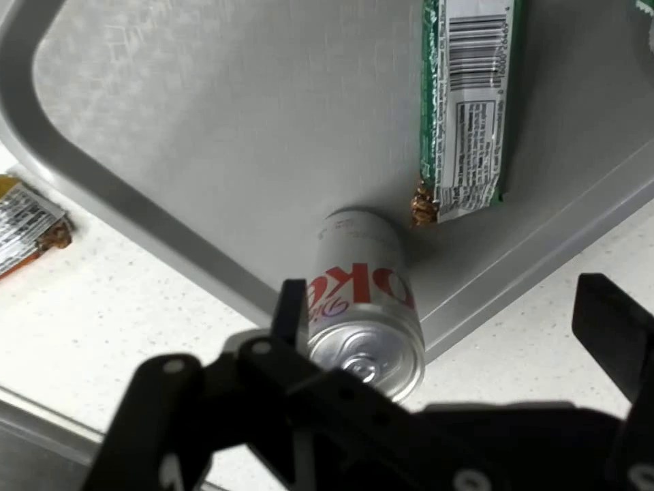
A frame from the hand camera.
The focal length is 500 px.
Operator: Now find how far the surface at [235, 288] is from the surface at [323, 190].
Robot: Close to 8.2 cm.
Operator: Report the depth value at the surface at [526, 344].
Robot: About 34.0 cm.
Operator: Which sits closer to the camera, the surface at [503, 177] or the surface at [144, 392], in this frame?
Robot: That would be the surface at [144, 392].
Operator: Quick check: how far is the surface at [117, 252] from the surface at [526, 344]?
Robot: Just about 27.7 cm.
